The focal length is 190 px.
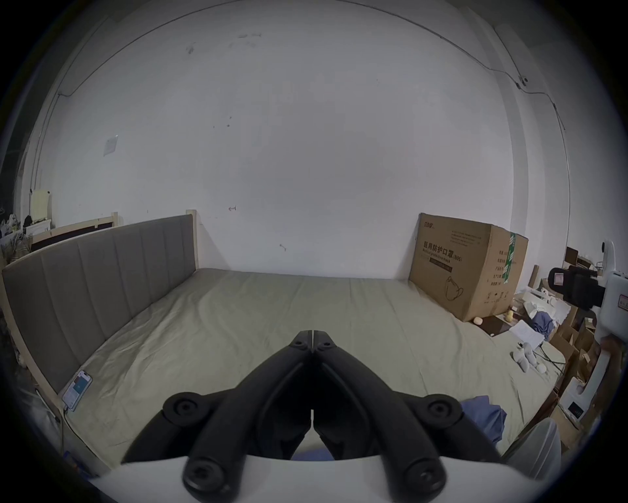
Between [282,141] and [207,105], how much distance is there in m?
0.64

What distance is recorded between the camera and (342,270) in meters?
1.23

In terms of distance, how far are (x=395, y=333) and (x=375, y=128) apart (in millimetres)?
1197

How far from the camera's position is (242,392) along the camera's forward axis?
52 millimetres

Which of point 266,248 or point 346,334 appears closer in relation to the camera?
point 346,334

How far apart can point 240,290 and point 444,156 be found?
1654mm

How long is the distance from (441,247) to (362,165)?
0.70 metres

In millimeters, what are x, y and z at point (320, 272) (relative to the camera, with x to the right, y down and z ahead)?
(41, 132, 1219)

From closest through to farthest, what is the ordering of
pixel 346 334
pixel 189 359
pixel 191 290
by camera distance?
1. pixel 189 359
2. pixel 346 334
3. pixel 191 290

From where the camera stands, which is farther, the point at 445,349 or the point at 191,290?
the point at 191,290

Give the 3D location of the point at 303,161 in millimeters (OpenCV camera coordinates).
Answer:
(-69, -550, 1039)

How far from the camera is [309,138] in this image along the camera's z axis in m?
1.00

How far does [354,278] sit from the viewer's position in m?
1.21

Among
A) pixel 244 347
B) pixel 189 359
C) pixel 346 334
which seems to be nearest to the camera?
pixel 189 359

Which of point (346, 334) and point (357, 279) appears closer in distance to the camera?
point (346, 334)

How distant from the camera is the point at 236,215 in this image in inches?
42.71

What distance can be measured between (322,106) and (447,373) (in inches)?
57.86

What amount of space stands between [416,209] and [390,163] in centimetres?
37.4

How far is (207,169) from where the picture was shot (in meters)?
0.99

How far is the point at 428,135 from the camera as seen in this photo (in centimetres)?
102.9

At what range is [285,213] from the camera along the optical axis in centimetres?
111.0

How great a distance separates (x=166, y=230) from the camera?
730 mm

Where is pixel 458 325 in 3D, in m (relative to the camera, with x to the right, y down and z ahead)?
(0.685, 0.347, 0.668)
